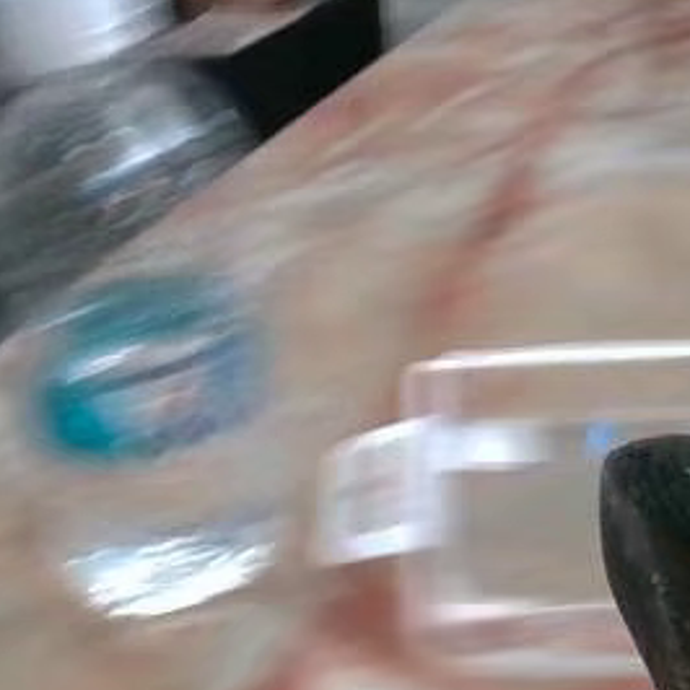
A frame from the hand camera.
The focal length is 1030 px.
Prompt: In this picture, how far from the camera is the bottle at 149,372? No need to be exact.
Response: It's about 20 centimetres away.

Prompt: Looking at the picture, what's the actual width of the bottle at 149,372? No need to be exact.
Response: I'd estimate 5 centimetres.

